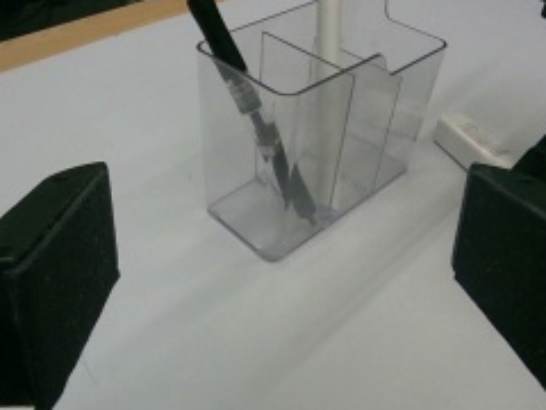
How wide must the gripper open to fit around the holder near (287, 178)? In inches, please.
roughly 5.2 inches
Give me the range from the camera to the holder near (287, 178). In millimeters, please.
Close to 223 millimeters.
